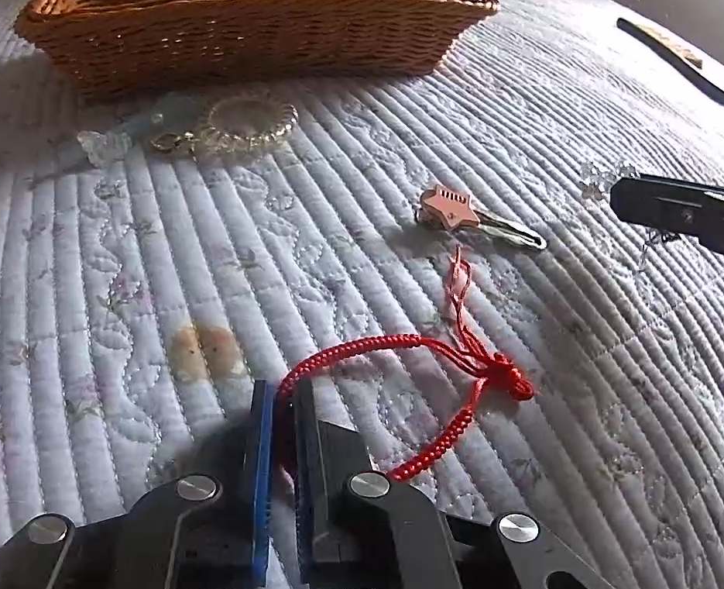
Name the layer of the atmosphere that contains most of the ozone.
The stratosphere

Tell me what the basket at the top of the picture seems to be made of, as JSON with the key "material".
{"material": "woven wicker"}

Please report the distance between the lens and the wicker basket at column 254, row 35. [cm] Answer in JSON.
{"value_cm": 21.8}

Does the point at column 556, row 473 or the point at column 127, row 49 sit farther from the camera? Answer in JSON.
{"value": "point at column 127, row 49"}

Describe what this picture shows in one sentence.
A robot gripper closes around a red braided cord bracelet on a pale quilted cover, with a pink star hair clip, a clear coiled band and a brown wicker basket farther back.

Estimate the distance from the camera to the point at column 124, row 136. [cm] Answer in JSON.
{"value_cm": 19.1}

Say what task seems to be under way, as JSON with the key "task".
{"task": "picking up a red braided bracelet with a gripper"}

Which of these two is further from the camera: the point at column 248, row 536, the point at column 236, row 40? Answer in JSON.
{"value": "point at column 236, row 40"}

